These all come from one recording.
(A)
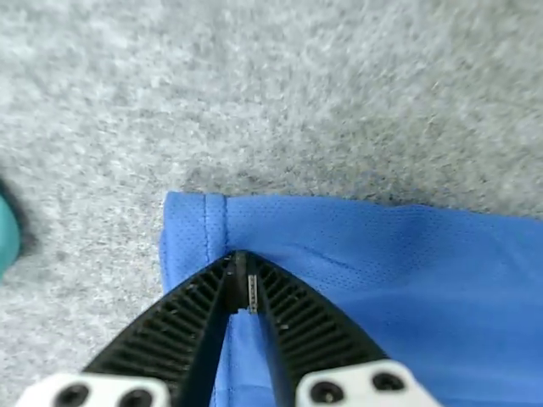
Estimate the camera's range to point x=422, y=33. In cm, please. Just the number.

10.3

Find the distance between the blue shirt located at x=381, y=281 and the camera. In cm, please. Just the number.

12.4

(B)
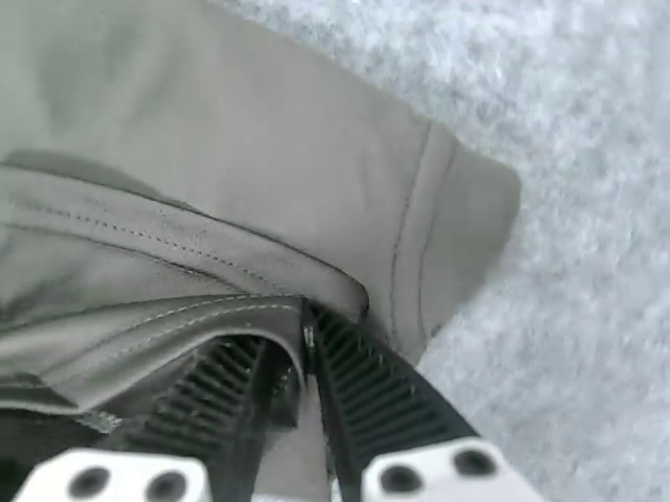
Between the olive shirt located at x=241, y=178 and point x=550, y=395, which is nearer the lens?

olive shirt located at x=241, y=178

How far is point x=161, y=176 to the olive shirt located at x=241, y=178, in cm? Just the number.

2.2

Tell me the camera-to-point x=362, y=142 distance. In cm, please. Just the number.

12.7

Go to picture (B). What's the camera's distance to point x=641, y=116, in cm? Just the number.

13.3

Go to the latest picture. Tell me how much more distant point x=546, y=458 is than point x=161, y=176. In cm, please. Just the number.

4.0

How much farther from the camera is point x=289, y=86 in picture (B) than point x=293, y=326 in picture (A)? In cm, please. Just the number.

3.3

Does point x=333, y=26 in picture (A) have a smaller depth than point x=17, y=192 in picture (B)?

yes

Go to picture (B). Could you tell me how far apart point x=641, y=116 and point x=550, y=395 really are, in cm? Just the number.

9.3

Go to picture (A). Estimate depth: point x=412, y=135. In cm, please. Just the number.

11.4

